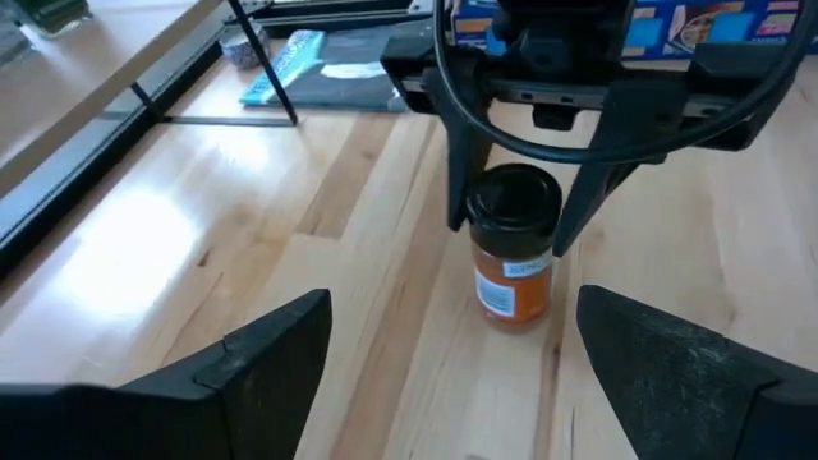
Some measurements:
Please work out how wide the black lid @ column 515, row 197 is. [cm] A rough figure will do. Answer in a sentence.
The black lid @ column 515, row 197 has a width of 4 cm.
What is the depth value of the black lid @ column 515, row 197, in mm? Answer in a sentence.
Along the camera's viewing axis, the black lid @ column 515, row 197 is 193 mm out.
